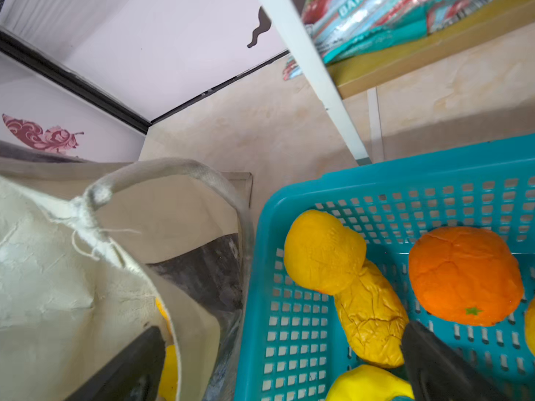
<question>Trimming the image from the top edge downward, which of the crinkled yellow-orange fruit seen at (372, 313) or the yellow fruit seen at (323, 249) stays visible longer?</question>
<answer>The crinkled yellow-orange fruit</answer>
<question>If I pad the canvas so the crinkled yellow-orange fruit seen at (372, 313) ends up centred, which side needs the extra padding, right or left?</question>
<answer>Right</answer>
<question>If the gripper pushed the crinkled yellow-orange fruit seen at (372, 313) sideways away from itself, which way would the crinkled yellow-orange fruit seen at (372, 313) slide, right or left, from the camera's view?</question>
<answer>Right</answer>
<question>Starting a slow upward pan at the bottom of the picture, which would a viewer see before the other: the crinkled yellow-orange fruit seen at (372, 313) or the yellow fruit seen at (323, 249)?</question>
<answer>The crinkled yellow-orange fruit</answer>
